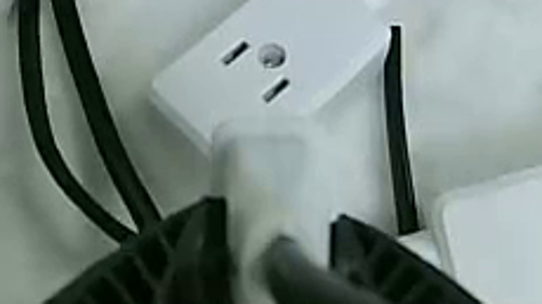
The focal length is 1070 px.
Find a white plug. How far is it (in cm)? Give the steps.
Position in the image: (295, 45)
Endpoints: (240, 10), (320, 109)
Size in the image = √((320 − 240)² + (109 − 10)²) = 127 px
Real size ≈ 2.8 cm
Depth = focal length × real size / size in the image = 1070 × 2.8 / 127 = 23.6 cm
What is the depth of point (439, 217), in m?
0.213
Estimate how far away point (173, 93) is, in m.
0.216
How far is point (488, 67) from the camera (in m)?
0.242
